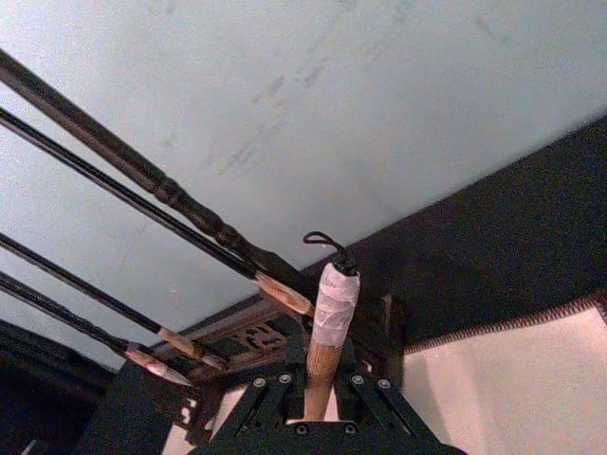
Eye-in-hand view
- estimated depth of the spot at <461, 182> (cm): 34.5
- the spot at <84, 415> distance to camera (cm): 94.0
- z offset the spot at <98, 257> from the spot at <362, 184> (cm): 21.6
- depth reading for the spot at <139, 403> (cm): 64.8
- distance camera to the spot at <20, 316> (cm): 85.6
